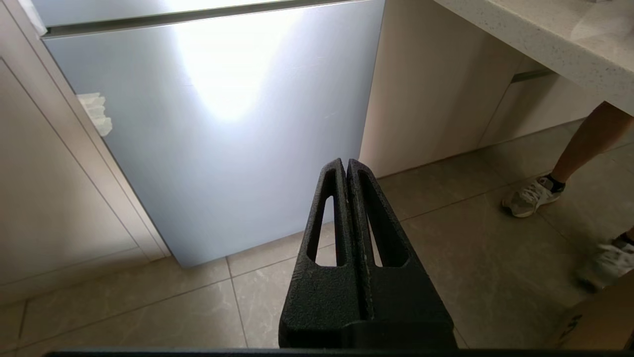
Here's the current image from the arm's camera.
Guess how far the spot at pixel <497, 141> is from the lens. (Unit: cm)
143.5
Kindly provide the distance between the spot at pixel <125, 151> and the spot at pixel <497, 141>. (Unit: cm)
142.0
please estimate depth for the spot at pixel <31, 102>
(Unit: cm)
64.5
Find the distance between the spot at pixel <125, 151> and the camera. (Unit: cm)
69.5
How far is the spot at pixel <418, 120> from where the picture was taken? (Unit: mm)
1126
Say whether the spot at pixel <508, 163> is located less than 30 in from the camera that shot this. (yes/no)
no
